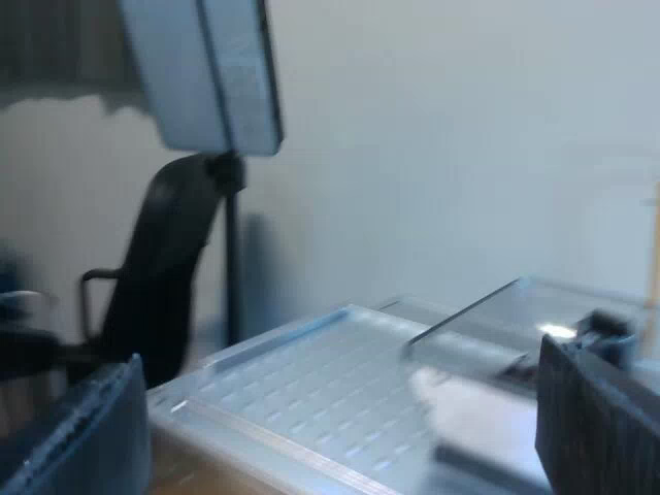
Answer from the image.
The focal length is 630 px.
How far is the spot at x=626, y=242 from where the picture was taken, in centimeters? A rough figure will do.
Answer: Around 106 cm.
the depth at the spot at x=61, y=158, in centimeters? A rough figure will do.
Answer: The spot at x=61, y=158 sits about 183 cm away.
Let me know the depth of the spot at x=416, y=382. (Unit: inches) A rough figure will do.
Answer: About 12 in.
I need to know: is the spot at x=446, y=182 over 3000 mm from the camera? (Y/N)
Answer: N.
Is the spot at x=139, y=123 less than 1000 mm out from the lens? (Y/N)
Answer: N.
